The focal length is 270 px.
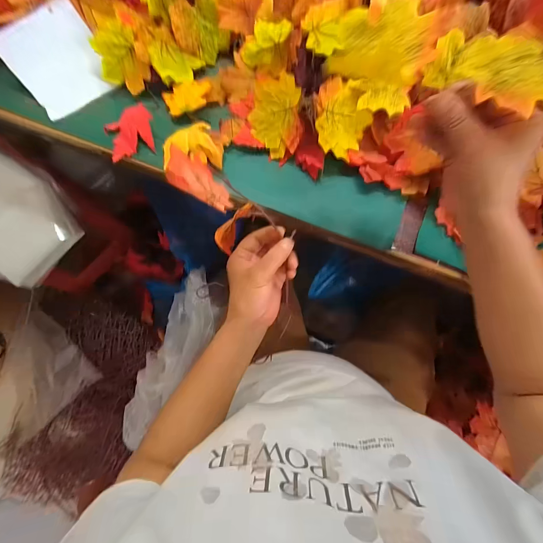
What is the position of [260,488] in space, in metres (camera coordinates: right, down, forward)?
(-0.008, 0.169, 0.211)

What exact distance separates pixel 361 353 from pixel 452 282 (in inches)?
11.73

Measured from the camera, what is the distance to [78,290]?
981 millimetres

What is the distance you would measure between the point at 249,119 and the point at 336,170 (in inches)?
6.06

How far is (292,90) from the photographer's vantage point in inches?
15.35

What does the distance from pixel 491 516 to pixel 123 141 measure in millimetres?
598

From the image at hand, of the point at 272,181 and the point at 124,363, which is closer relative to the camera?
the point at 272,181

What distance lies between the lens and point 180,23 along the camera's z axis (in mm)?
428

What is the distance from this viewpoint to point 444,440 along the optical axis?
0.253m

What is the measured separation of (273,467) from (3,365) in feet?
4.223

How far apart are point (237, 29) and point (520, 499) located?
650 mm

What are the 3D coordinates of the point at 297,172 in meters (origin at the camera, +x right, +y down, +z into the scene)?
(0.041, -0.157, 0.429)

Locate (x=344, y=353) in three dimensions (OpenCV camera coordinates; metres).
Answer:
(0.173, 0.195, 0.644)

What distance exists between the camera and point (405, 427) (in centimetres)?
27.2

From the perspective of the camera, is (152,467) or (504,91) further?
(152,467)

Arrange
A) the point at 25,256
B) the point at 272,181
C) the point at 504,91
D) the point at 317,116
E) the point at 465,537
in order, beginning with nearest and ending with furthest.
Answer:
the point at 465,537 → the point at 504,91 → the point at 317,116 → the point at 272,181 → the point at 25,256

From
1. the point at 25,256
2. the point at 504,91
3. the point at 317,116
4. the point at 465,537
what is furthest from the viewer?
the point at 25,256

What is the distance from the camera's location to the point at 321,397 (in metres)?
0.349

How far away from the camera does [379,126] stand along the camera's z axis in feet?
1.331

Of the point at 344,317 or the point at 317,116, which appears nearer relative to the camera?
the point at 317,116

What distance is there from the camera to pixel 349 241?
422 mm

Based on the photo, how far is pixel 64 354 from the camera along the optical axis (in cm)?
92.8

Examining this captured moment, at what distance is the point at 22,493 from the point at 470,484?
1441 mm
